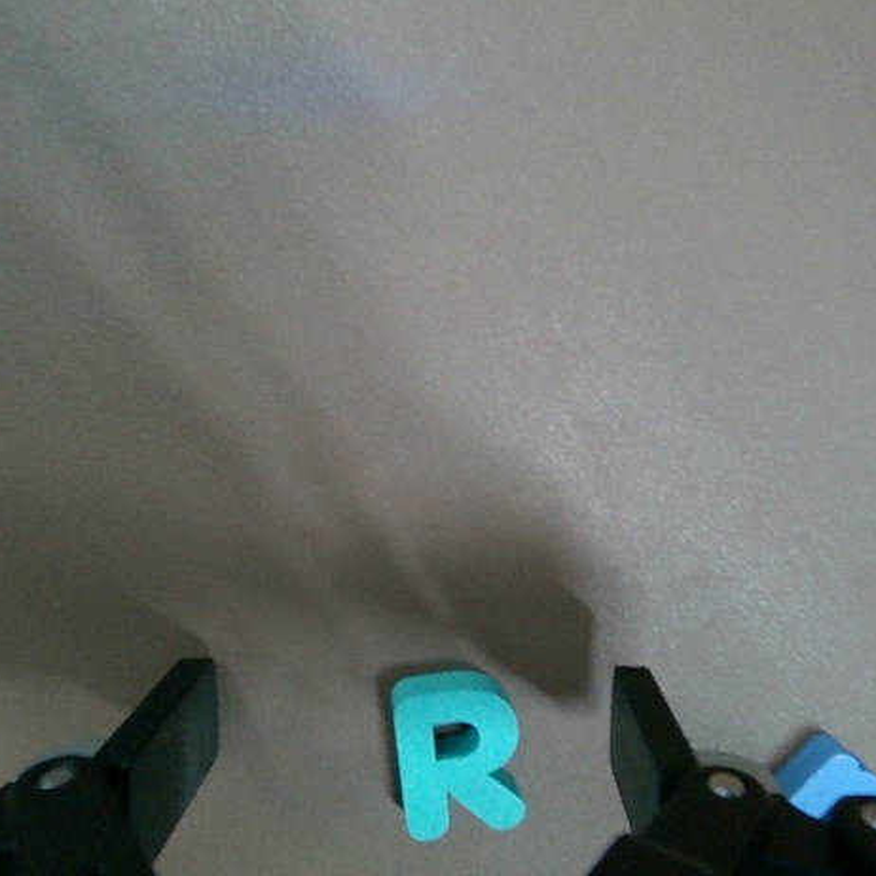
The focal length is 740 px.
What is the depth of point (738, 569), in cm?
15.6
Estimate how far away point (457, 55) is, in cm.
13.1
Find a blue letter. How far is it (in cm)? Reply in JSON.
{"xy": [457, 763], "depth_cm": 15.0}
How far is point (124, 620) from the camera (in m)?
0.14
